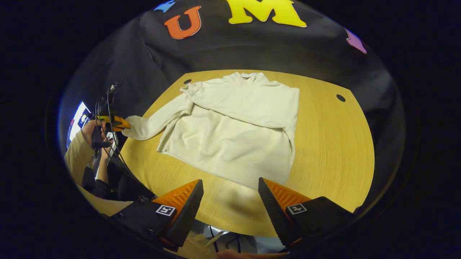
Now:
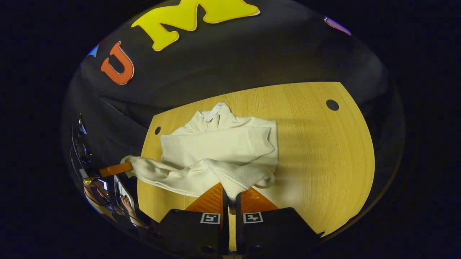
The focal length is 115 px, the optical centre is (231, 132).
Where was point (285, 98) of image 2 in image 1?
[306, 83]
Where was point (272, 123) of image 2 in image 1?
[296, 90]
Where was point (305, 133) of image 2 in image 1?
[318, 103]
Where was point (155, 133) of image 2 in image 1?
[184, 83]
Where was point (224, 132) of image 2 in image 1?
[257, 87]
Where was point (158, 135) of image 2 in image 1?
[188, 84]
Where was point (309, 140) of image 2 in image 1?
[321, 108]
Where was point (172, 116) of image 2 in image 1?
[208, 74]
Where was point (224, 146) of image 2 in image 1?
[256, 94]
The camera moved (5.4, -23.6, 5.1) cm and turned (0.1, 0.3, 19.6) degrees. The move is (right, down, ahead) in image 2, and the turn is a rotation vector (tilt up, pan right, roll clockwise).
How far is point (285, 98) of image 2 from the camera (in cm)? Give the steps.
In image 1: (306, 83)
Lens distortion: too large to triangulate
Depth by eye: about 37.8 cm
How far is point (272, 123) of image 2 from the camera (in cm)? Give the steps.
In image 1: (296, 90)
Lens distortion: too large to triangulate
Depth by eye: about 33.1 cm
